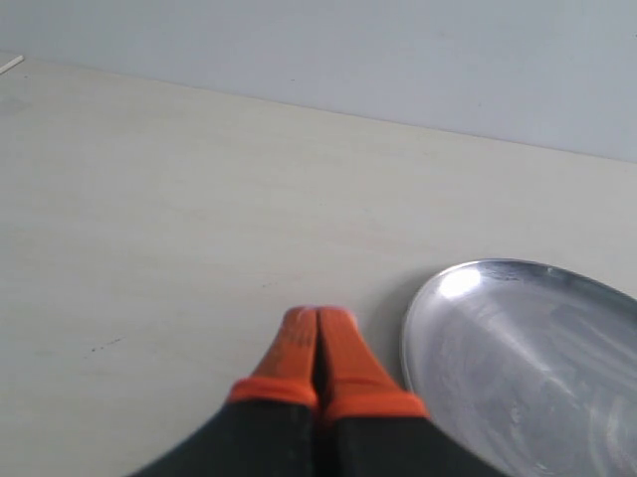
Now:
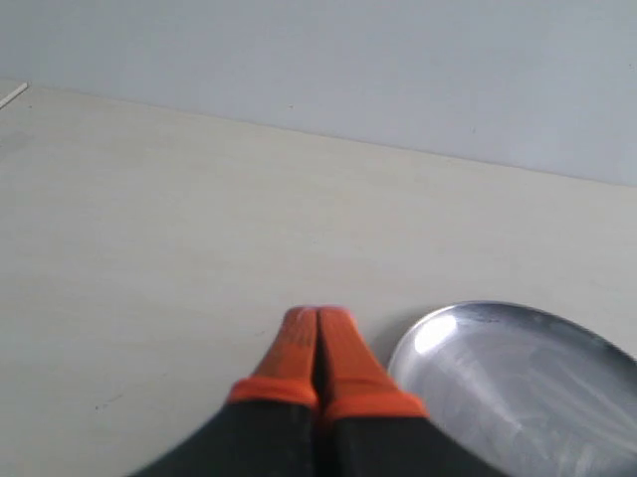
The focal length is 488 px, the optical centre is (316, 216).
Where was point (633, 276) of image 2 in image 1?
out of view
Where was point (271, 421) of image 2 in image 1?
on the gripper
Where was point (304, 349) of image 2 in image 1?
on the gripper
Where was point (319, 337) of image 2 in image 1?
on the gripper
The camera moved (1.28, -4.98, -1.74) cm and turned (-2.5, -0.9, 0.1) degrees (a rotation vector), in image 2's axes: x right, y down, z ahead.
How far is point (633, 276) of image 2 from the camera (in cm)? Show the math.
Match in image 1: out of view, so can't triangulate
Depth ≈ 45.2 cm
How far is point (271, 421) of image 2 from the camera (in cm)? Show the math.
Match in image 1: it moves with the camera, so can't triangulate
Depth ≈ 7.1 cm
